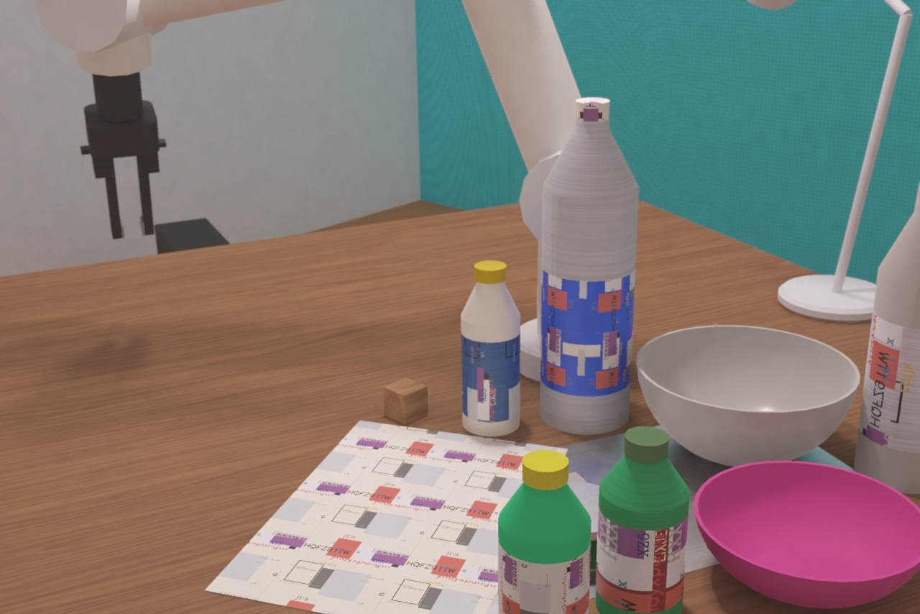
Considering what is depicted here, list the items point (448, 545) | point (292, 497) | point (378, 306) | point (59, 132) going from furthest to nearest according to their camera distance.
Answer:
1. point (59, 132)
2. point (378, 306)
3. point (292, 497)
4. point (448, 545)

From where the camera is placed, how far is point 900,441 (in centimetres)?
93.8

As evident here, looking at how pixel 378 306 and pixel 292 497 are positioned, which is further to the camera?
pixel 378 306

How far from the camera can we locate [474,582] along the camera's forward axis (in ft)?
2.754

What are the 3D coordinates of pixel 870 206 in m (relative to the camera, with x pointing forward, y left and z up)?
(3.692, -1.362, 0.333)

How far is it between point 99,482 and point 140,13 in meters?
0.453

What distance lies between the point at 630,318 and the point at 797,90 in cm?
297.3

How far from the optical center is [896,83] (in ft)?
11.567

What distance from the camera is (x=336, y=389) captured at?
3.839 feet

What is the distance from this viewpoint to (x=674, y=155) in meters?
4.151

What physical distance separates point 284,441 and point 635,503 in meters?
0.421

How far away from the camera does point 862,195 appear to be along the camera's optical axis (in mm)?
1306

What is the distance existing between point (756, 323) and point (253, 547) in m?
0.702

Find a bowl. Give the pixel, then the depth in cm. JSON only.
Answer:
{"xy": [810, 532], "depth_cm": 88.3}

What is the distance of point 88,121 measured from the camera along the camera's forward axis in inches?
46.23

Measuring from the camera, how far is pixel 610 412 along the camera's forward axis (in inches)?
41.82

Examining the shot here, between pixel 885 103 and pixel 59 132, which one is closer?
pixel 885 103

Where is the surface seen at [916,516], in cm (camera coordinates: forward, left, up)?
(82.9, -34.0, -15.6)
